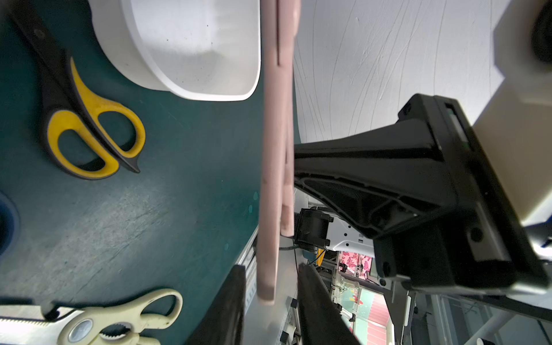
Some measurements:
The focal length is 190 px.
the scissors located at (73, 107) vertical offset from gripper line, tool frame:
6.1 centimetres up
lateral move to align with the scissors located at (73, 107):
14.5 centimetres left
end effector to the scissors located at (73, 107) axial:
8.1 centimetres
